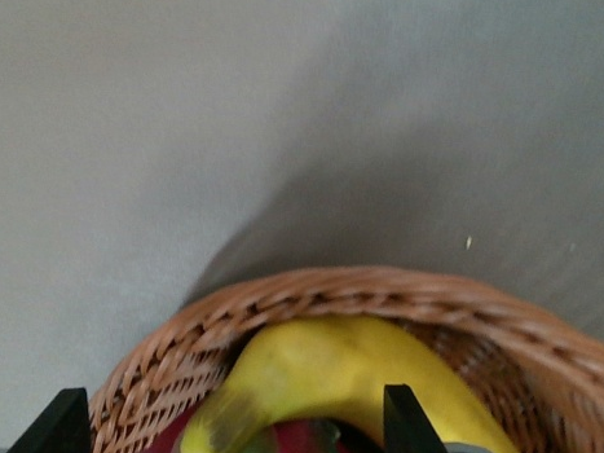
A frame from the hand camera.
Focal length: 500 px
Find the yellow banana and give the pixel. (356, 372)
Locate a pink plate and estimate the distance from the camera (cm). no pink plate in this image
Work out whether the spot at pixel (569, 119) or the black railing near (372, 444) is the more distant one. can't see any black railing
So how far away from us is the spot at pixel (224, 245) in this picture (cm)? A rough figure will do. 24cm
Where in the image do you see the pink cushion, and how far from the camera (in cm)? not in frame
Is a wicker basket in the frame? yes
